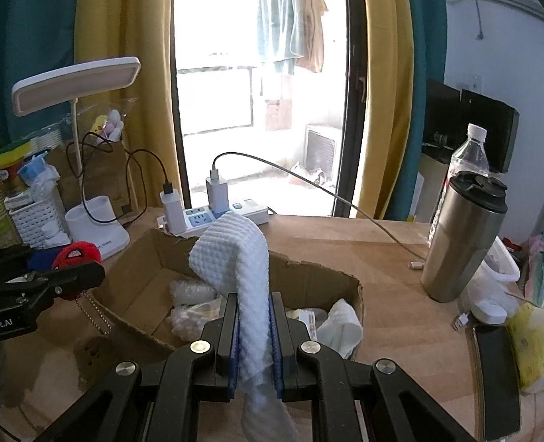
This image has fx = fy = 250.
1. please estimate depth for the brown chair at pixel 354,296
I can't answer that: there isn't a brown chair in the photo.
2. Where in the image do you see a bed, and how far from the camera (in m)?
This image doesn't seem to have a bed in it.
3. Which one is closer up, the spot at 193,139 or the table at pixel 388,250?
The table at pixel 388,250 is closer to the camera.
